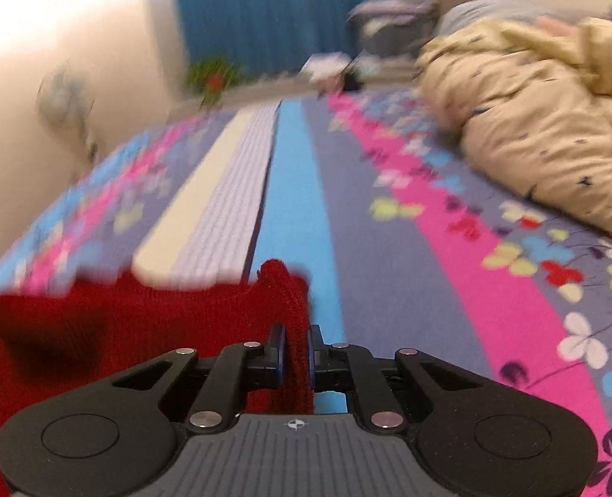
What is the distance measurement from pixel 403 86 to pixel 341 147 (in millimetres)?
1356

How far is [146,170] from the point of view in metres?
0.831

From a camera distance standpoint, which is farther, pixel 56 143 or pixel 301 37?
pixel 301 37

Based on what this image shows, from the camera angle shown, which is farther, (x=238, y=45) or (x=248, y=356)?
(x=238, y=45)

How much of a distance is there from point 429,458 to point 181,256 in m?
0.430

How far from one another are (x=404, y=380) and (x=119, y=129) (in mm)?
2315

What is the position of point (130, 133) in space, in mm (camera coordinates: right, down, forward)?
(-1213, -817, 1794)

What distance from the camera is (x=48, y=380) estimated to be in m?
0.184

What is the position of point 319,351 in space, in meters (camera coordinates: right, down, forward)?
(0.005, 0.035, 0.101)

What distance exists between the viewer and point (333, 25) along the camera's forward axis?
6.457 feet

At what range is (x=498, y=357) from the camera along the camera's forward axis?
22.4cm

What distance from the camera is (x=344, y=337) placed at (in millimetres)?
272

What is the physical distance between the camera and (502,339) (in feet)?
0.781

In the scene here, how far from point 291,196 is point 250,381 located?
0.459 m

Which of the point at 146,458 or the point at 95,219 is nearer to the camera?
the point at 146,458

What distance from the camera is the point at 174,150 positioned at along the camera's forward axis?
3.158 ft

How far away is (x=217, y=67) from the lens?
182.3 cm

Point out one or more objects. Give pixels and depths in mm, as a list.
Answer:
- cream printed garment (538,118): 367 mm
